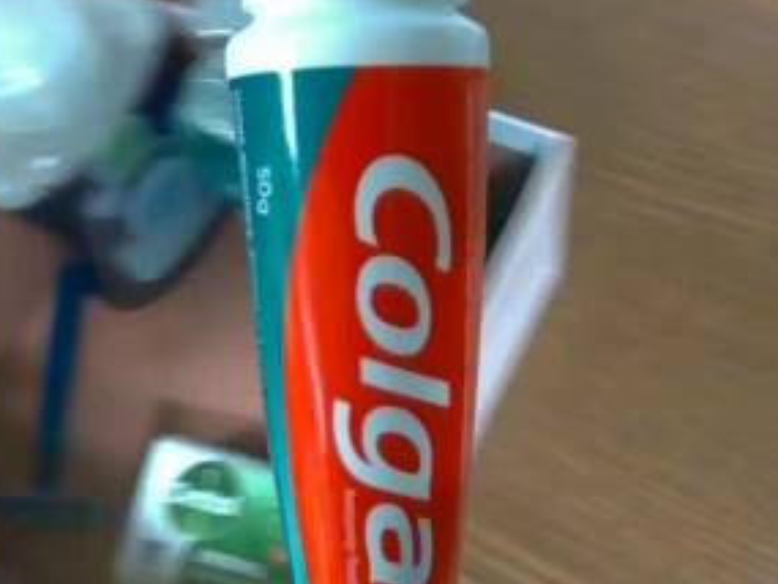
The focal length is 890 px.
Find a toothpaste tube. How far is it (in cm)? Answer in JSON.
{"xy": [358, 58], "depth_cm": 6.6}
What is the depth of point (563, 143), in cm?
25.2
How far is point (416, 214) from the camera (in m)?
0.069
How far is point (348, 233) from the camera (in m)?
0.068
